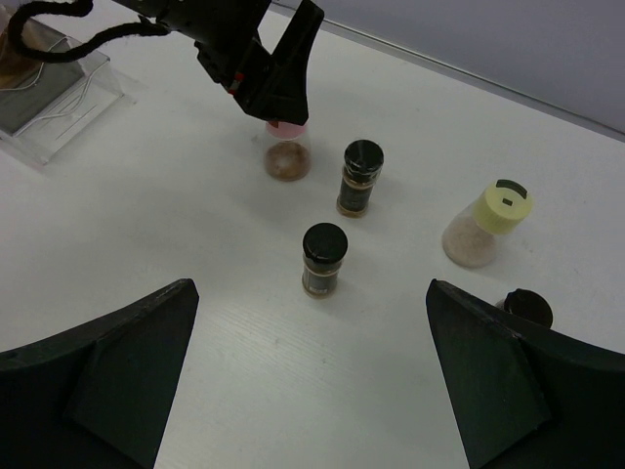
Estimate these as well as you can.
point [554, 400] depth from viewpoint = 6.9 centimeters
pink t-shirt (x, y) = Not visible
point [569, 403] camera range = 6.5 centimeters
